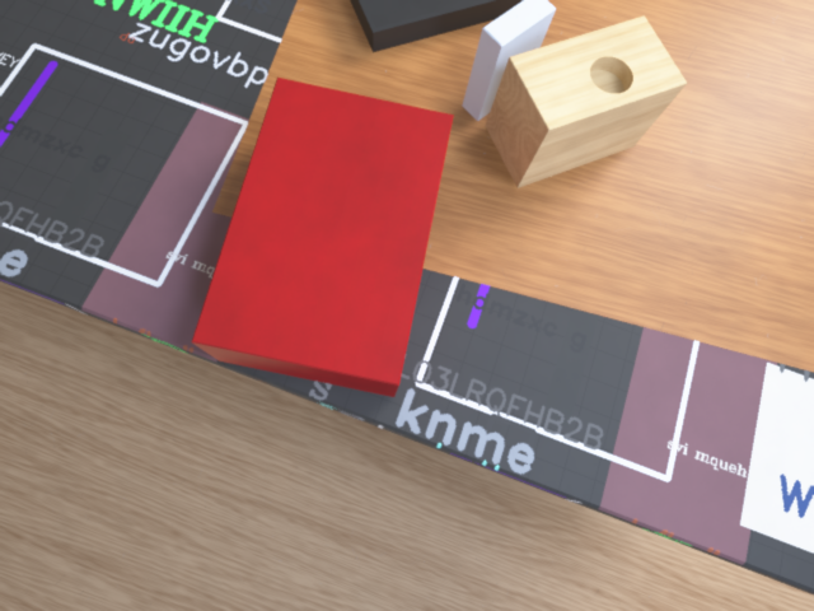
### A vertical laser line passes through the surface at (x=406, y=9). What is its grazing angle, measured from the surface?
90 deg.

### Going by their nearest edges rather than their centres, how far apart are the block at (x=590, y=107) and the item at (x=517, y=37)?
6 millimetres.

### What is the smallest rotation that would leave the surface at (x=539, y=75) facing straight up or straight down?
0 deg.

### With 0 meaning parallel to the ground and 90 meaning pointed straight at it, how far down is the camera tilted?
73 deg.

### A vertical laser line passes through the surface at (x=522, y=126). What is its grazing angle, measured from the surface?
0 deg.

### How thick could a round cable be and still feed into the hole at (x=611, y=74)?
28 millimetres.

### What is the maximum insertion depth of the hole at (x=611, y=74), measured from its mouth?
12 millimetres.

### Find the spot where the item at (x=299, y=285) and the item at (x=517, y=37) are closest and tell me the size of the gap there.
45 millimetres.

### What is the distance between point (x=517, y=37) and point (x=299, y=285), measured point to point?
208 millimetres.

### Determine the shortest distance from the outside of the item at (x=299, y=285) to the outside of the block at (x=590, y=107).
44 millimetres.

